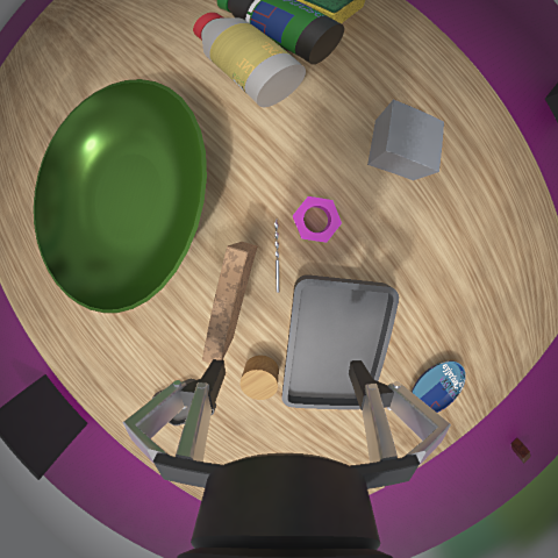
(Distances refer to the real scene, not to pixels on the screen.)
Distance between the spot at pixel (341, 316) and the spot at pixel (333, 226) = 77 millimeters
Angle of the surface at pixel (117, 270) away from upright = 55 degrees
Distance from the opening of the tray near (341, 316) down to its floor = 12 millimeters
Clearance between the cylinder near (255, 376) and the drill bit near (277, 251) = 61 millimeters
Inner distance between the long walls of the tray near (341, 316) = 77 millimeters
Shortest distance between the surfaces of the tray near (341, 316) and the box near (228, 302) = 38 millimeters
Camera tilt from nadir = 12 degrees
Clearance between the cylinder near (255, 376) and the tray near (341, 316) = 5 millimeters
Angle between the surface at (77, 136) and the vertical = 39 degrees
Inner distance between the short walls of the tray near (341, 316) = 113 millimeters
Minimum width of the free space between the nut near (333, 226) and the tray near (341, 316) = 29 millimeters
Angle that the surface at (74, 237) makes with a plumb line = 53 degrees
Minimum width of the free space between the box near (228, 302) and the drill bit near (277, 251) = 14 millimeters
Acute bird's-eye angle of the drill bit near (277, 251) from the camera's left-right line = 89 degrees
